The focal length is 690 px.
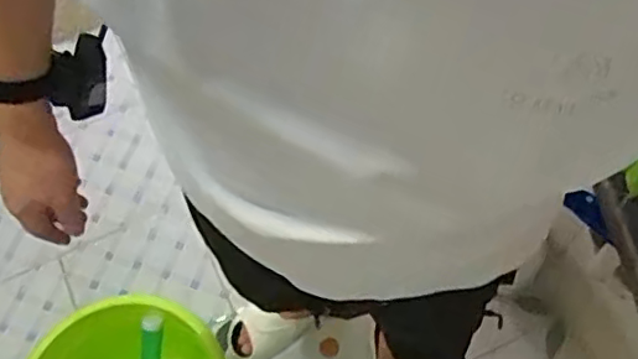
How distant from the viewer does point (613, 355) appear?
129.1cm

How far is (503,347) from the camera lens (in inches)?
52.17

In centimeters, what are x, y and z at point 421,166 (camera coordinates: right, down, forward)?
(5.0, -0.6, 32.7)

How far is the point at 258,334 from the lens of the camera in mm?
1394

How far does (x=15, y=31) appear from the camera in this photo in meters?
0.533

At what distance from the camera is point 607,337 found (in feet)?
4.283

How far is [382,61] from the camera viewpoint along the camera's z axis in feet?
0.888

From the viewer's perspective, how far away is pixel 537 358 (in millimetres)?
1315

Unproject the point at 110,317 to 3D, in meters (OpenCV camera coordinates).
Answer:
(-0.365, 0.245, 1.229)

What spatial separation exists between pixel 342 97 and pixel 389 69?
32 millimetres

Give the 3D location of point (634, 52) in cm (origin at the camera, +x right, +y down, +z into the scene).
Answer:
(11.1, -4.4, 23.7)

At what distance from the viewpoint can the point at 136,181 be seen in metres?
1.548

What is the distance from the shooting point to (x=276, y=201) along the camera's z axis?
1.195ft
